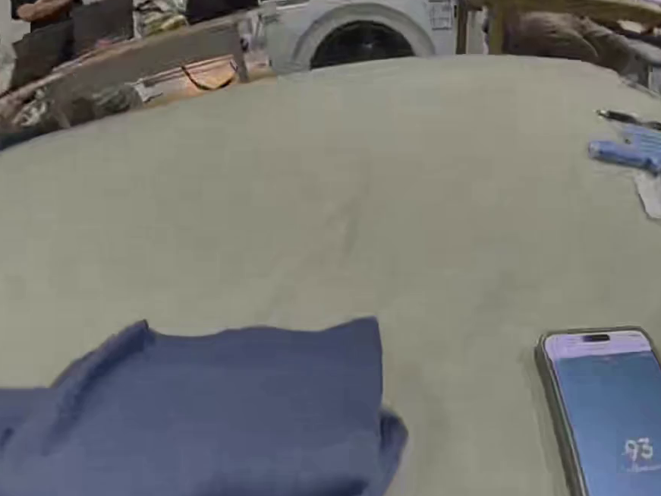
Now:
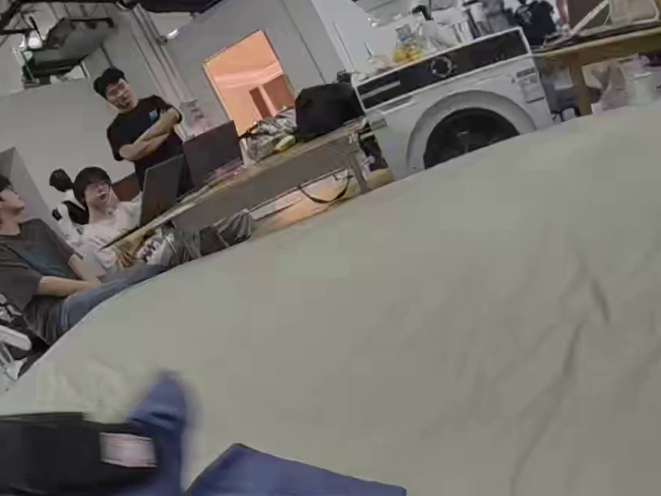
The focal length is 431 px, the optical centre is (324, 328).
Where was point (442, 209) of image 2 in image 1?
[278, 113]
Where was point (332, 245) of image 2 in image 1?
[163, 134]
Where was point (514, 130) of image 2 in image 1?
[410, 52]
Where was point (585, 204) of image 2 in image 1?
[413, 134]
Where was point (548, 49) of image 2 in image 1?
out of view
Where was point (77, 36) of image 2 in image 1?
out of view
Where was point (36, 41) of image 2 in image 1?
out of view
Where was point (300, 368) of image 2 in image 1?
[60, 258]
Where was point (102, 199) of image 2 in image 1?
out of view
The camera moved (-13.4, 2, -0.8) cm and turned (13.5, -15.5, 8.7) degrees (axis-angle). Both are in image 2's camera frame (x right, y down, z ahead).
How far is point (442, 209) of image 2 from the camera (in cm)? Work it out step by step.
Same point in image 1: (278, 113)
Lens distortion: too large to triangulate
Estimated depth ≈ 70.7 cm
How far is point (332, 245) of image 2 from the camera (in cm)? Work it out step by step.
Same point in image 1: (163, 134)
Lens distortion: too large to triangulate
Estimated depth ≈ 80.1 cm
